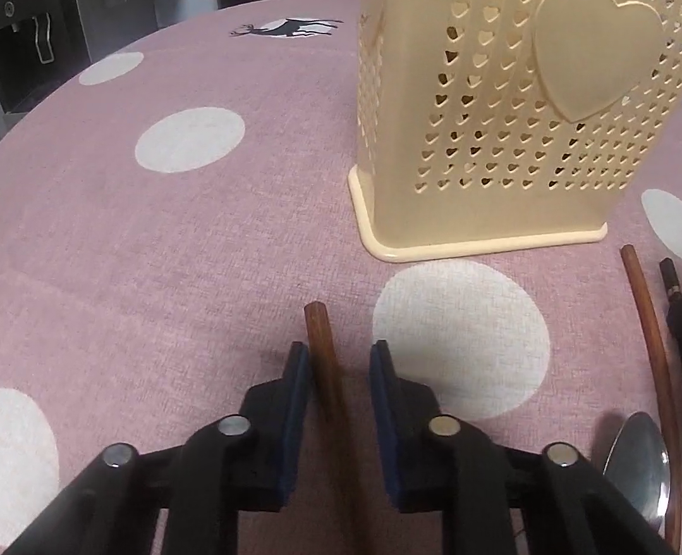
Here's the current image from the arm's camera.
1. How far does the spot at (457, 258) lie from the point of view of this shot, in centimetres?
about 16.0 cm
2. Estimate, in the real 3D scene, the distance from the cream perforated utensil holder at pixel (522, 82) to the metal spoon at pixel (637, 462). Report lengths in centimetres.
about 12.7 cm
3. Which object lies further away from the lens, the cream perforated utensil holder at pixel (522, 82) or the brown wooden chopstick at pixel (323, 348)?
the brown wooden chopstick
